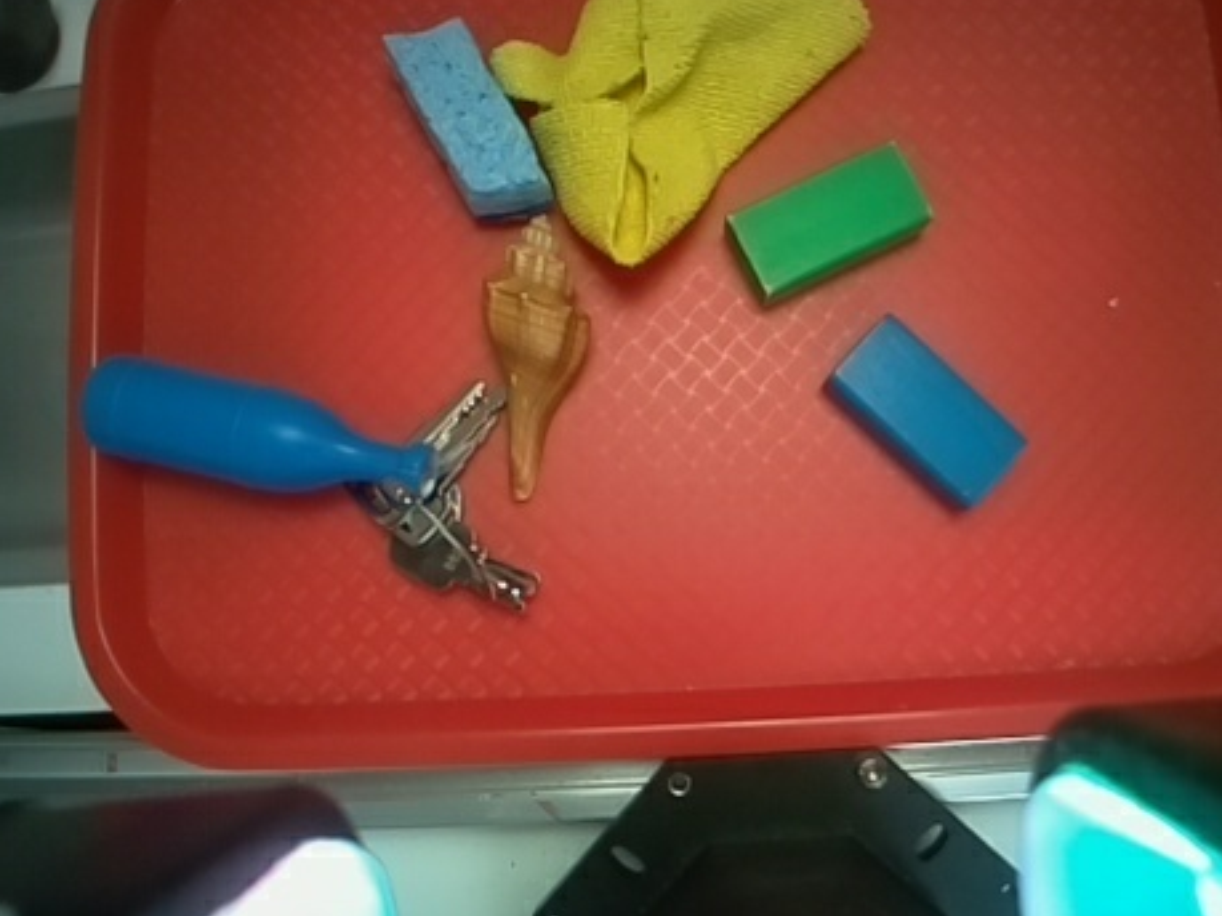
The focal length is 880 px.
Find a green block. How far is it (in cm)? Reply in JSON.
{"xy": [826, 222], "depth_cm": 27.4}
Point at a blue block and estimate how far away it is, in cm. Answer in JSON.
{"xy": [927, 411], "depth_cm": 27.9}
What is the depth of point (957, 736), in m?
0.279
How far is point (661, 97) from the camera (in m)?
0.267
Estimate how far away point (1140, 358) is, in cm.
29.4
